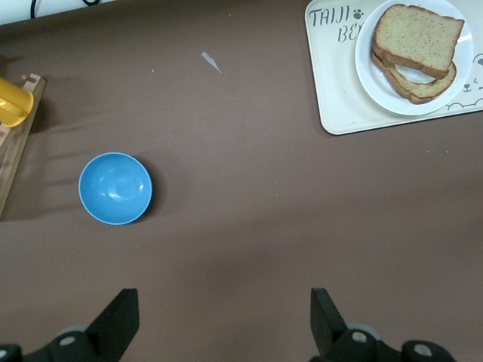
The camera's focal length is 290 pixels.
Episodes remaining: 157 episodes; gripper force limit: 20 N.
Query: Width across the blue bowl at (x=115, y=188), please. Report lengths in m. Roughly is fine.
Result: 0.13 m
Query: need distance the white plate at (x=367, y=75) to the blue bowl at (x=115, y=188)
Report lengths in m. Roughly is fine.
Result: 0.54 m
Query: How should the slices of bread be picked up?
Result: They should be grasped gently by the crust so that the soft bread is not crushed or torn.
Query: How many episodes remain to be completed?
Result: There are 157 episodes remaining.
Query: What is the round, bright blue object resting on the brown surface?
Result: It is a bowl.
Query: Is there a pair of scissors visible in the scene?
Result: No, there is not.
